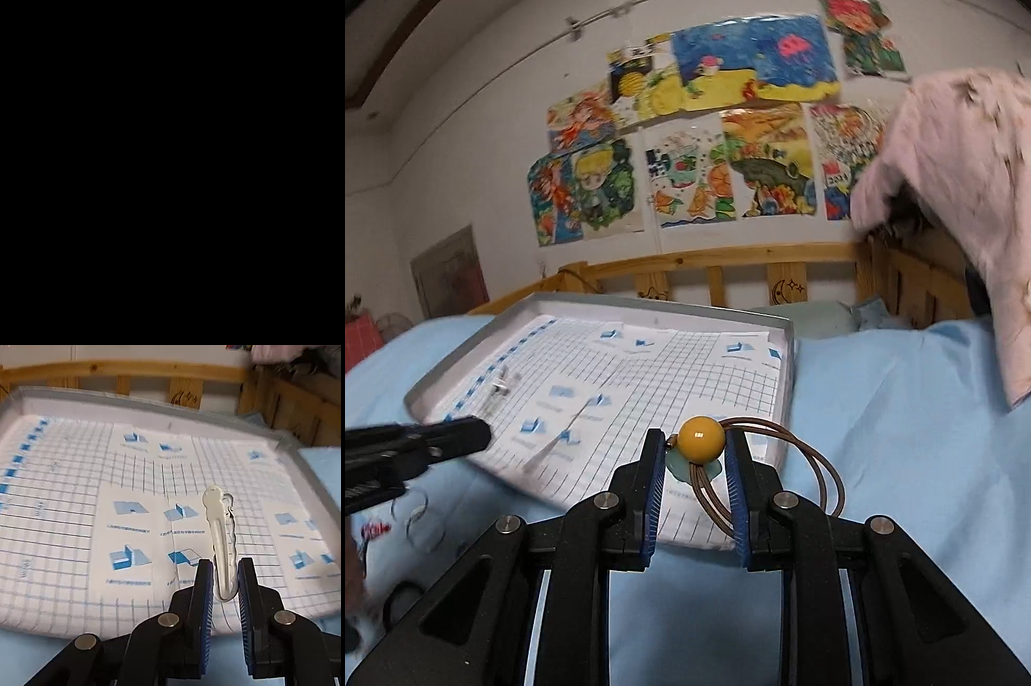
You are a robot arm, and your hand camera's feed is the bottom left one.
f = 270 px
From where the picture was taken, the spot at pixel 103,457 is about 251 millimetres away.
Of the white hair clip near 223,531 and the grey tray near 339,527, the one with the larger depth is the grey tray.
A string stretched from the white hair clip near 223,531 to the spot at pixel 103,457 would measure 163 millimetres.
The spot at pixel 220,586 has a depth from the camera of 122 millimetres.
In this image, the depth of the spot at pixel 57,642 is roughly 148 millimetres.
